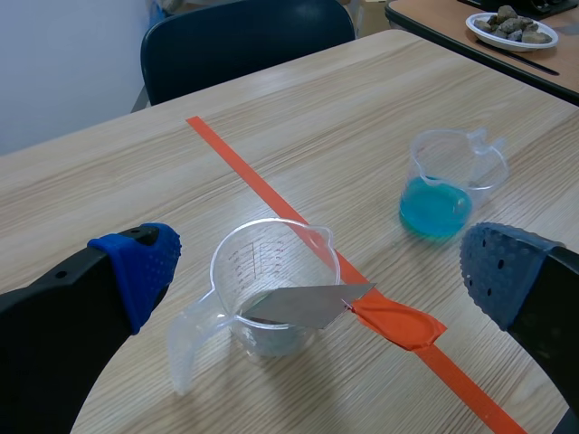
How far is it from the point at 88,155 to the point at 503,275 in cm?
49.6

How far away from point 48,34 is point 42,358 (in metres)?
1.202

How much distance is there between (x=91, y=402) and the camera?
27.5 centimetres

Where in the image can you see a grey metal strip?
(298,305)

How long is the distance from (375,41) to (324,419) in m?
0.707

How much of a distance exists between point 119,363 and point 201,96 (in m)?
0.416

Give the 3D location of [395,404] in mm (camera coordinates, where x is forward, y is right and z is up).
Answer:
(282, 83, -145)

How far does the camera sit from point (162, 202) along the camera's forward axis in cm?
41.2

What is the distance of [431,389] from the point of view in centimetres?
29.0

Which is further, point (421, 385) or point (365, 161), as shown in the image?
point (365, 161)

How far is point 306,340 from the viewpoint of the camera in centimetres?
30.4

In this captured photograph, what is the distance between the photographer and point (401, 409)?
280 mm

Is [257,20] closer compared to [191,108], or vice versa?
[191,108]

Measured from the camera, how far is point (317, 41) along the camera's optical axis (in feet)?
2.317

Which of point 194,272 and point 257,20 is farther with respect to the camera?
point 257,20

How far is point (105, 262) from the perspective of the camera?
83mm

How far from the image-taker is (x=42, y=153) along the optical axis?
45.6cm

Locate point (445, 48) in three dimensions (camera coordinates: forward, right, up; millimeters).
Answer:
(712, 310, 356)
